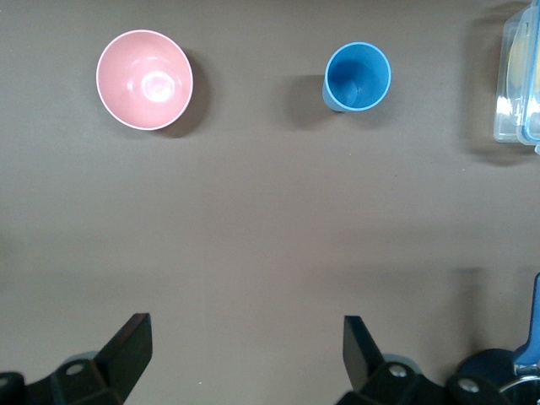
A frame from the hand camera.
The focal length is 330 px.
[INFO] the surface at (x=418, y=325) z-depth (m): 0.564
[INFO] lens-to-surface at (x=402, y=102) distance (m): 0.513
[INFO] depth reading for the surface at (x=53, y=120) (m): 0.513
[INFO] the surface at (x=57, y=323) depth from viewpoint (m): 0.559
